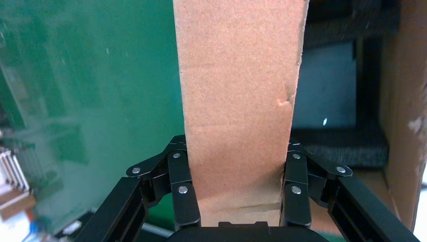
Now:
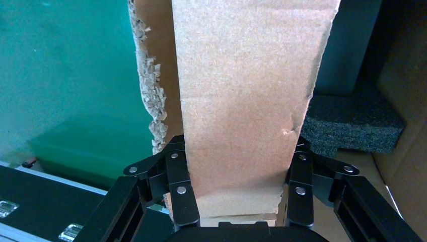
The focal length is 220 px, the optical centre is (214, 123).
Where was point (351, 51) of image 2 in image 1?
[346, 102]
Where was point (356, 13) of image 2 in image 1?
[341, 81]
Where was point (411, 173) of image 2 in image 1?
[395, 176]
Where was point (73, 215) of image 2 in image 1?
out of view
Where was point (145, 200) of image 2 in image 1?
on the gripper
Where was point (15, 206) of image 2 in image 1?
out of view
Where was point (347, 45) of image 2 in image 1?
[342, 99]
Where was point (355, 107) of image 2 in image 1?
[356, 137]
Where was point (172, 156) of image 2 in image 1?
on the gripper
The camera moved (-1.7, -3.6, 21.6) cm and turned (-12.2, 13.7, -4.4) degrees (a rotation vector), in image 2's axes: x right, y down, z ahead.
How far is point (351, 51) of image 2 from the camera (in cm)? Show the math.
In image 1: (346, 102)
Lens distortion: small
Corrected for the turn = (346, 102) rotated by (12.2, -13.7, 4.4) degrees = (288, 66)
Parallax in x = 288 − 351 = -63 px
Pixels from centre = 288 − 214 = 74 px
Depth = (focal length × move right − pixels from centre × move ahead) ÷ parallax = (220 × (-1.7) − 74 × 21.6) ÷ (-63) = (-374 − 1598.4) ÷ (-63) = -1972.4 ÷ (-63) = 31.3 cm
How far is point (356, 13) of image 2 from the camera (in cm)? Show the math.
In image 1: (341, 81)
Lens distortion: small
Corrected for the turn = (341, 81) rotated by (12.2, -13.7, 4.4) degrees = (288, 44)
Parallax in x = 288 − 356 = -68 px
Pixels from centre = 288 − 214 = 74 px
Depth = (focal length × move right − pixels from centre × move ahead) ÷ parallax = (220 × (-1.7) − 74 × 21.6) ÷ (-68) = (-374 − 1598.4) ÷ (-68) = -1972.4 ÷ (-68) = 29.0 cm
